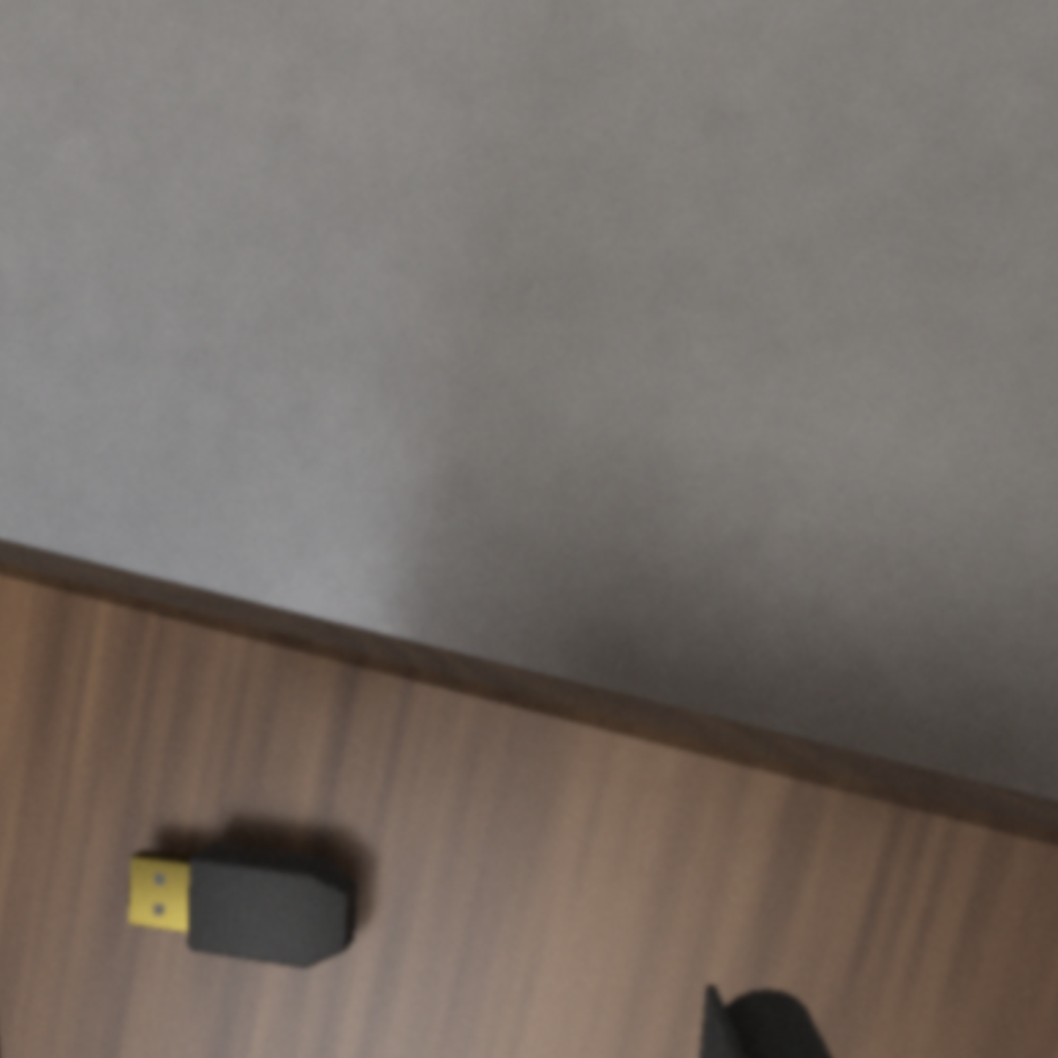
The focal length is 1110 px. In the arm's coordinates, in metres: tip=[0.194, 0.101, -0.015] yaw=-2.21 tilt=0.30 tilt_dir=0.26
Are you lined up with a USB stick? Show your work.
USB stick: at (246, 901)
Where the gripper would land: (447, 886)
Gap right in the image ~ -0.032 m
Gap up in the image ~ -0.002 m
Image right, in the arm's axes = (cos(yaw), sin(yaw)) = (cos(-2.21), sin(-2.21)) = (-0.597, -0.803)
Image up, in the arm's axes = (-sin(yaw), cos(yaw)) = (0.803, -0.597)
Move = gap right * image right + gap up * image up = -0.032 * (-0.597, -0.803) + (-0.002) * (0.803, -0.597) = (0.017, 0.027) m
Target = tip + move = (0.194, 0.101) + (0.017, 0.027) = (0.211, 0.128) m
Distance to move = sqrt(0.017**2 + 0.027**2) = 0.032 m
Lined up (within 0.02 m)? 0.032 >= 0.02, so no
